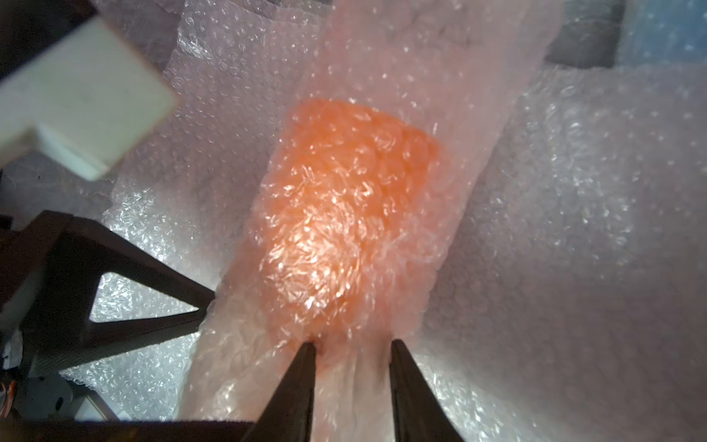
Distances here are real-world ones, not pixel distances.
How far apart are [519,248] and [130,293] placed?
0.265 metres

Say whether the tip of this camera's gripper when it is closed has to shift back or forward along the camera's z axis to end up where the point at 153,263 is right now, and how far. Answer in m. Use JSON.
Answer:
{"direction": "forward", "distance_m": 0.027}

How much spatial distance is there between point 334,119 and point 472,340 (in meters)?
0.130

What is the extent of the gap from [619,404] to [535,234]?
80 millimetres

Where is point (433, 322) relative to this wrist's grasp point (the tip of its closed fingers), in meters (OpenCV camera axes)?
(0.048, 0.006, 0.046)

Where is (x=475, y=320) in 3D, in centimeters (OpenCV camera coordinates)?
(7.0, 5.3, 13.6)

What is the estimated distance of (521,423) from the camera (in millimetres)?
126

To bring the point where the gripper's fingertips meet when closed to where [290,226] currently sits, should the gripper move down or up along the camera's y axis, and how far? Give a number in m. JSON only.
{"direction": "up", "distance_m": 0.047}

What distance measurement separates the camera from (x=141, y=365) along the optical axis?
0.621ft

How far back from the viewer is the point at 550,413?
0.123m

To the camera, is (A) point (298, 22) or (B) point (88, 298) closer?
(B) point (88, 298)

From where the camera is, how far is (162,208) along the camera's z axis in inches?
7.42

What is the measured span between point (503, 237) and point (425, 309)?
5.7 cm

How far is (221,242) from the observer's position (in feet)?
0.571

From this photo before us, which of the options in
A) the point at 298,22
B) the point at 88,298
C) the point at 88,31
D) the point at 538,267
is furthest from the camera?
the point at 298,22

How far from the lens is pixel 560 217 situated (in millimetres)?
130

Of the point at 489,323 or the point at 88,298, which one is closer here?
the point at 88,298

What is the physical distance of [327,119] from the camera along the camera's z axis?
3.21 inches

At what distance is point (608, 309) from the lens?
0.121m

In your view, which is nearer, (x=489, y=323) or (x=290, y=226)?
(x=290, y=226)

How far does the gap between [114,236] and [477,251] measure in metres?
0.185

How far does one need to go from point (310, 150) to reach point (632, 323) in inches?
6.54

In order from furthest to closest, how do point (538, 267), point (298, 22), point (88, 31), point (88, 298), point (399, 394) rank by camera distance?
point (298, 22) > point (538, 267) > point (88, 298) > point (399, 394) > point (88, 31)

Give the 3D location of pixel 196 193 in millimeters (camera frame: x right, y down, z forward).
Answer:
(-113, -16, 183)

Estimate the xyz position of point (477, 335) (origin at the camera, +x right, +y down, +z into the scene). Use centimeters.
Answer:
(7.0, 6.1, 13.5)

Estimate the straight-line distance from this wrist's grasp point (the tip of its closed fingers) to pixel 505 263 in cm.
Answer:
9.9

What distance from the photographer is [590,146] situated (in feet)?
0.406
